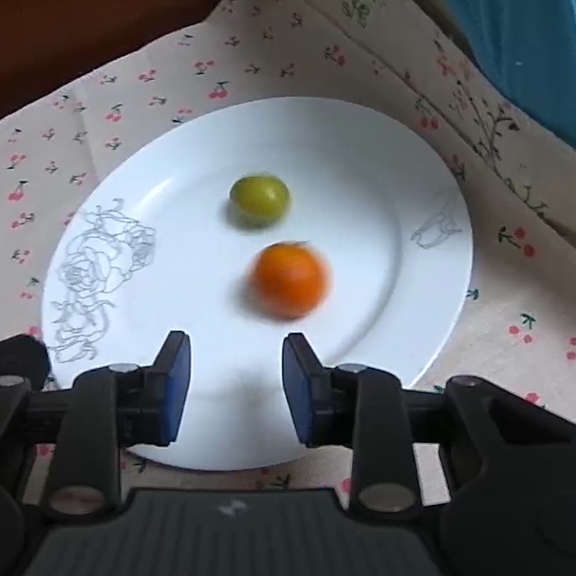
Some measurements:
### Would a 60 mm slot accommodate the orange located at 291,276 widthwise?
yep

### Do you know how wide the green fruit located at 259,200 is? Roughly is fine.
28 mm

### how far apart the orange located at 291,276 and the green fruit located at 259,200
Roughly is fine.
54 mm

